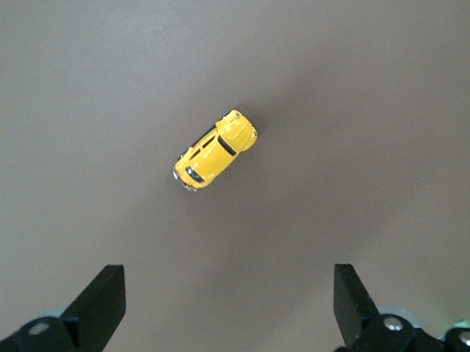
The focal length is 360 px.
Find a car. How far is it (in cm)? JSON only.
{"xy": [232, 134], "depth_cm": 41.3}
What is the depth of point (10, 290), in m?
0.43
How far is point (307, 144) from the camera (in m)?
0.45
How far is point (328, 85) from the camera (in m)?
0.44
